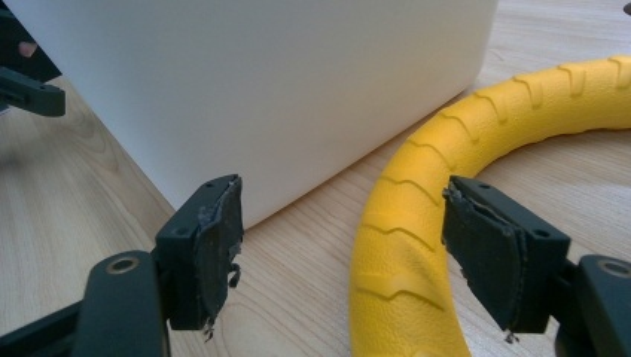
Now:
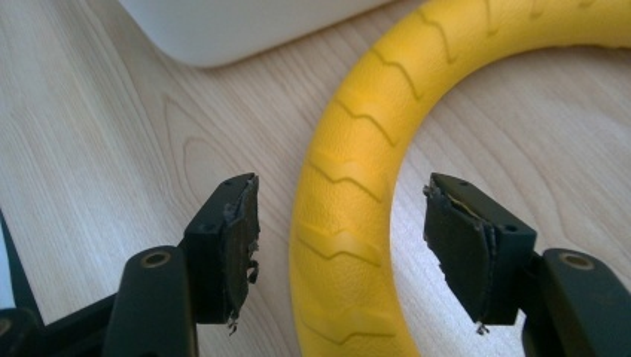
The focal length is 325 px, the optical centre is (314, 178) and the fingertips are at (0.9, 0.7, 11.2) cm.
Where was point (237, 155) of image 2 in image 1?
[276, 310]
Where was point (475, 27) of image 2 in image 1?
[488, 117]
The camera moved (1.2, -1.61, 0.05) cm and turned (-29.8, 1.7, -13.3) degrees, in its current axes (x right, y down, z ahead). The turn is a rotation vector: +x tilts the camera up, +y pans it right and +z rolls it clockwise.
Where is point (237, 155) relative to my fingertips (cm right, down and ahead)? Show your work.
Same point in image 1: (276, 310)
Lens distortion: small
With the camera's turn undone = (276, 310) rotated by (29.8, -1.7, 13.3) degrees = (260, 123)
Shift in y = 123 − 155 = -32 px
Pixels from centre = 123 − 178 = -55 px
Depth = (focal length × move down − pixels from centre × move ahead) / shift = (325 × (-1.61) − (-55) × 0.05) / (-32) = (-523.25 − (-2.75)) / (-32) = -520.5 / (-32) = 16.3 cm
Right of the camera = (x − centre x) × depth / focal length = (237 − 314) × 16.3 / 325 = -3.9 cm
Down from the camera = (y − centre y) × depth / focal length = (155 − 178) × 16.3 / 325 = -1.2 cm
From the fingertips = (right, down, depth) − fingertips = (-3.9, -1.2, 16.3) − (0.9, 0.7, 11.2) = (-4.8, -1.9, 5.1) cm
Between the fingers? no
